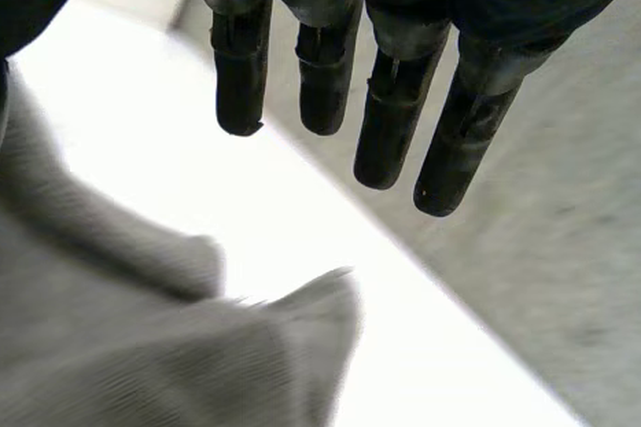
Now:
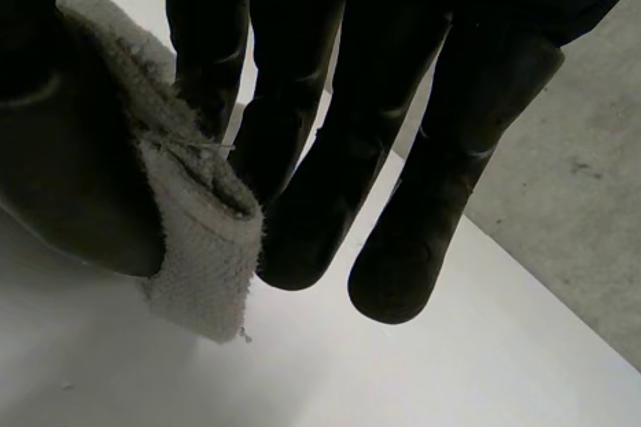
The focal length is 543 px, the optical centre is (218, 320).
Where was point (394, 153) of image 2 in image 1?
[569, 411]
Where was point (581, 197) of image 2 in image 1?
out of view
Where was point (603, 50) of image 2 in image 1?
out of view
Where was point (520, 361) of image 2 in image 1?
out of view
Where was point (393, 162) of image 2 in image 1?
[569, 426]
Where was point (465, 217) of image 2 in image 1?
out of view
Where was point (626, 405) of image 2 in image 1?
out of view
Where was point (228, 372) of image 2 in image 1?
out of view
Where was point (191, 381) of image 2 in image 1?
out of view
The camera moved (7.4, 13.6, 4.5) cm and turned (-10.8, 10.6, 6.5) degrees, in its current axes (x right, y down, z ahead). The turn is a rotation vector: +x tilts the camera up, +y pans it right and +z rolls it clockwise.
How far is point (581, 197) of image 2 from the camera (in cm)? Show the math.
Match in image 1: out of view, so can't triangulate
Depth: about 54.8 cm
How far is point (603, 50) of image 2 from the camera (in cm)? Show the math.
Match in image 1: out of view, so can't triangulate
Depth: about 49.8 cm
